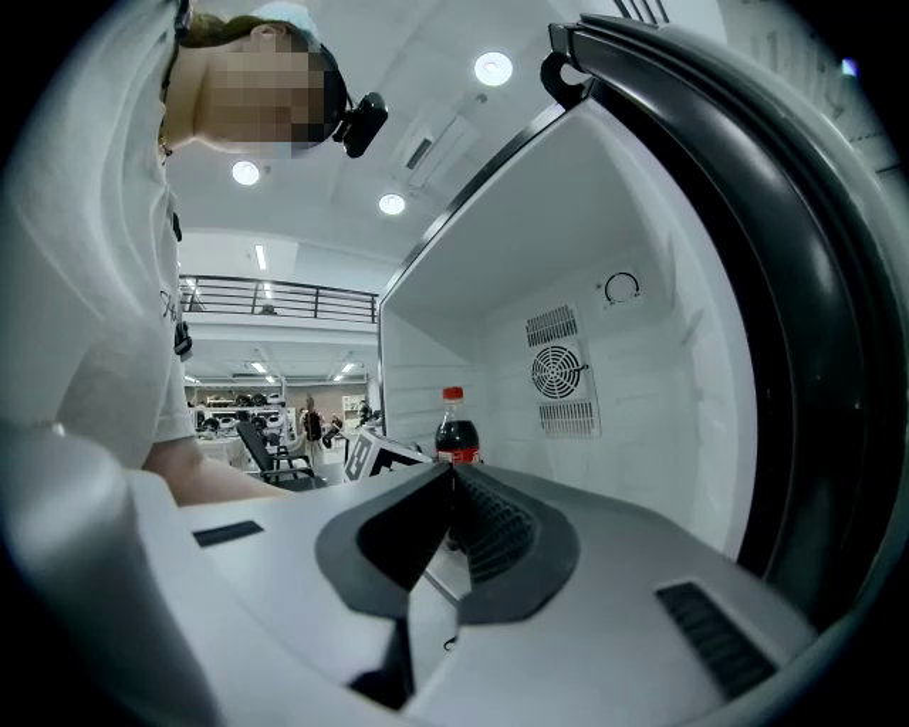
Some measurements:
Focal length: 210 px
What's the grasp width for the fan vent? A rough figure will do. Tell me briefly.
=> The fan vent: about 82 mm.
